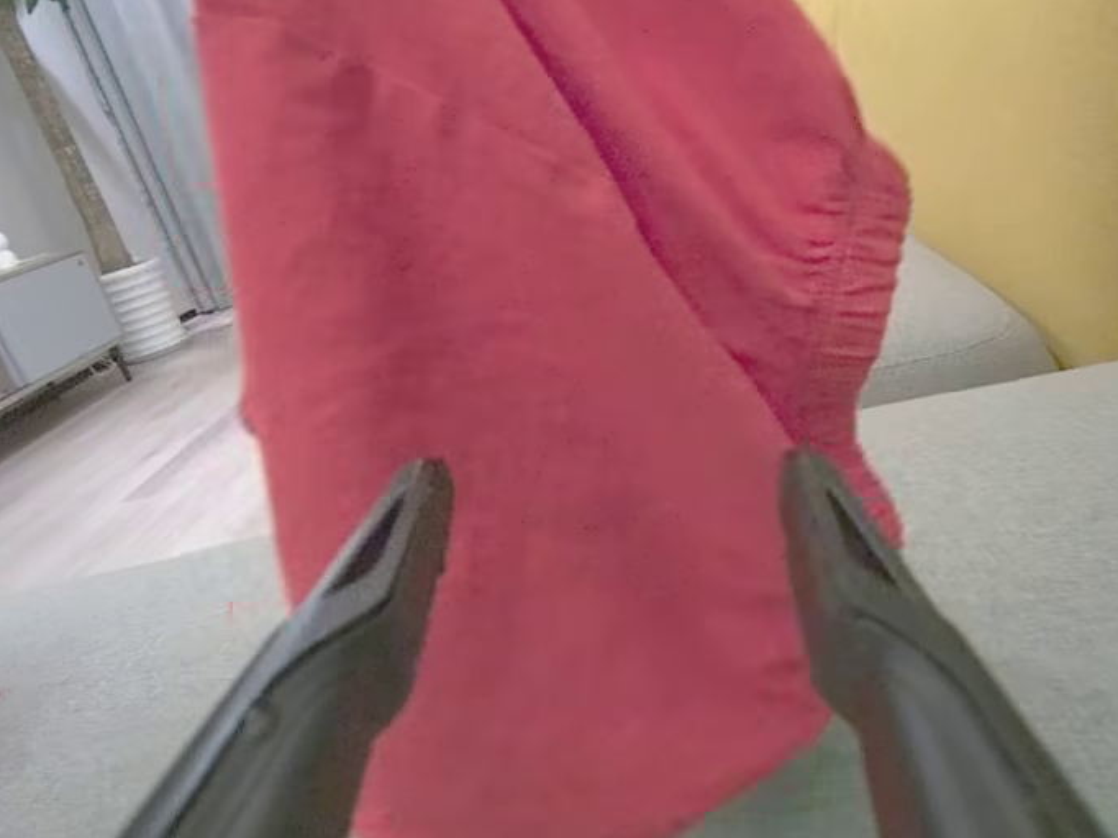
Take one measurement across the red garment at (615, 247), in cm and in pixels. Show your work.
True size ≈ 14.7 cm
Edges: (244, 341), (902, 176)
Size in pixels = sqrt((902 - 244)^2 + (341 - 176)^2) = 678 px
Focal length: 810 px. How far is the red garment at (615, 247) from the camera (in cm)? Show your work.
Distance from the camera = focal length * true size / size in pixels = 810 * 14.7 / 678 = 17.6 cm
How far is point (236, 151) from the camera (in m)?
0.16
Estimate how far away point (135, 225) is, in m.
3.58
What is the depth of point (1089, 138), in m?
0.55
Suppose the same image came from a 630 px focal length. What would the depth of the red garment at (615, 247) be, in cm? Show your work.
Distance from the camera = focal length * true size / size in pixels = 630 * 14.7 / 678 = 13.7 cm
